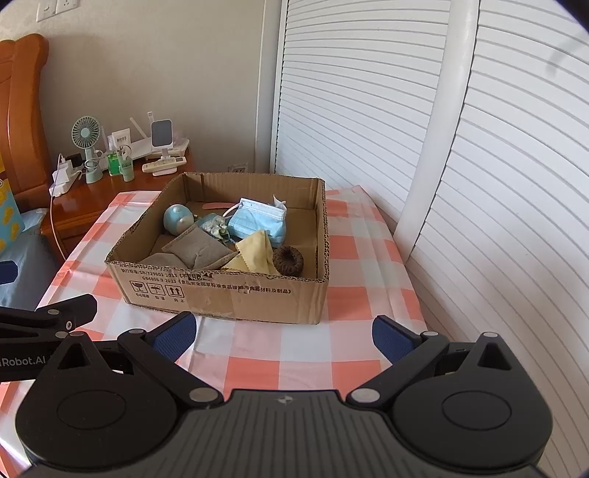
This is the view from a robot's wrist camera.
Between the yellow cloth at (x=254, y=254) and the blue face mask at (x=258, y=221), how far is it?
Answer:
~6.4 cm
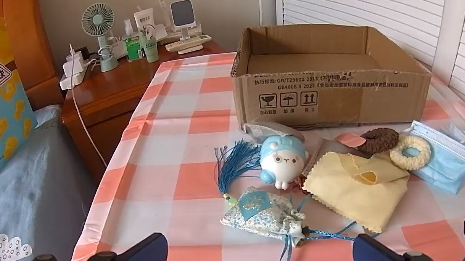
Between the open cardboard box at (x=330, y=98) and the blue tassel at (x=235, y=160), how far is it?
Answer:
~13.7 cm
